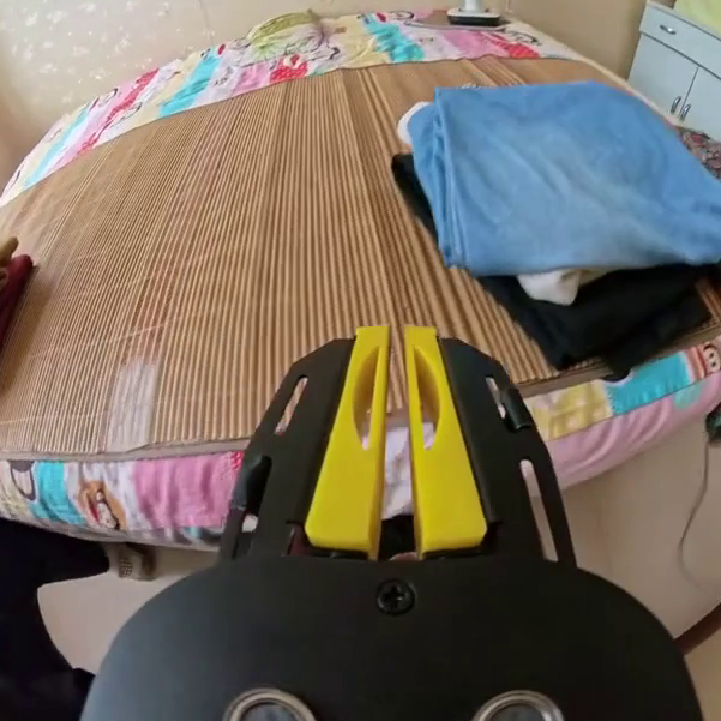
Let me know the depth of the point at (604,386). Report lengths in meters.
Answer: 0.27 m.
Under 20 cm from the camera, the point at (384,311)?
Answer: No.
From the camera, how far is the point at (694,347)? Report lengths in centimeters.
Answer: 25 cm.
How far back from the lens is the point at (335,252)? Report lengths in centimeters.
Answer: 37 cm.
